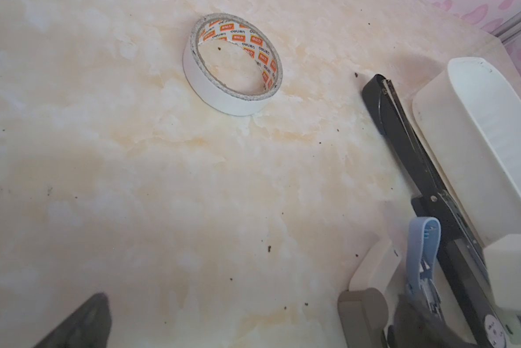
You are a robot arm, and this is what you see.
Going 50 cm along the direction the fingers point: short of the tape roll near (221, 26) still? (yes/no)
No
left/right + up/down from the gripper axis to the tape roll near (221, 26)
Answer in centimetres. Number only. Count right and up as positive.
[-2.4, 5.3]
